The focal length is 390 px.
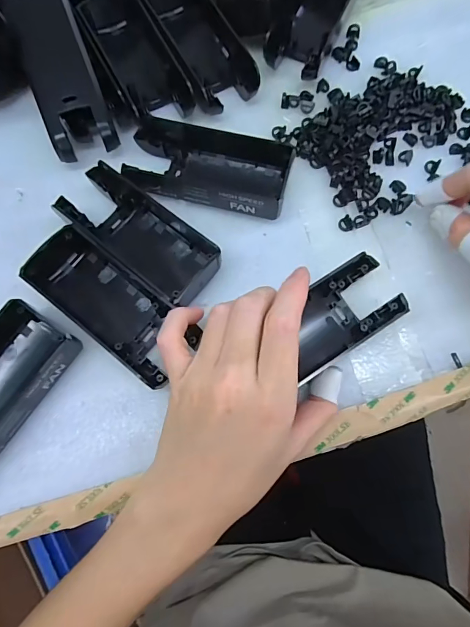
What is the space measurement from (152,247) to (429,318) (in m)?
0.183

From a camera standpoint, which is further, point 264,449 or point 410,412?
point 410,412

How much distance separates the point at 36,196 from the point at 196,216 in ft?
0.381

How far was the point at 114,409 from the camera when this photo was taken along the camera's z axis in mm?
229

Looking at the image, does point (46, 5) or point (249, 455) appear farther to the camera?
point (46, 5)

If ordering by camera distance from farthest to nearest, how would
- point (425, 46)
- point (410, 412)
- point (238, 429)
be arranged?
point (425, 46) → point (410, 412) → point (238, 429)

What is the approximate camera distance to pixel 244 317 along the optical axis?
0.612 feet

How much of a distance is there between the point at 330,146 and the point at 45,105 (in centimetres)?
19.2

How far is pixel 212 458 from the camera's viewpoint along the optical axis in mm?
181

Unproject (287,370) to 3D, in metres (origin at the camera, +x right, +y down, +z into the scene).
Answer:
(0.024, 0.027, 0.180)

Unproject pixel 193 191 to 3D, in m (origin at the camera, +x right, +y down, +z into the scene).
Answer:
(-0.027, -0.079, 0.251)

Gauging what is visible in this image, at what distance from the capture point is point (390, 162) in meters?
0.270

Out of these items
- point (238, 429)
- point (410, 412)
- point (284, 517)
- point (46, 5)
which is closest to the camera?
point (238, 429)

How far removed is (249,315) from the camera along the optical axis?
7.33 inches

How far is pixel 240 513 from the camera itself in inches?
7.61

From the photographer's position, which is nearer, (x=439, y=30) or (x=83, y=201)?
(x=83, y=201)

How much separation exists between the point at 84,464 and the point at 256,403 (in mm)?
117

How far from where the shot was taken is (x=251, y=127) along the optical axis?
0.283m

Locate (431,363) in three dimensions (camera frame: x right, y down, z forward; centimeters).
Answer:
(11.9, 3.0, 23.3)

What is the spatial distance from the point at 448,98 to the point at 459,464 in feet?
2.943

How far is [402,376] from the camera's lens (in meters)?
0.230

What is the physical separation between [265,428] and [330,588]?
0.266 metres

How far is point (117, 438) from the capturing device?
0.739 ft
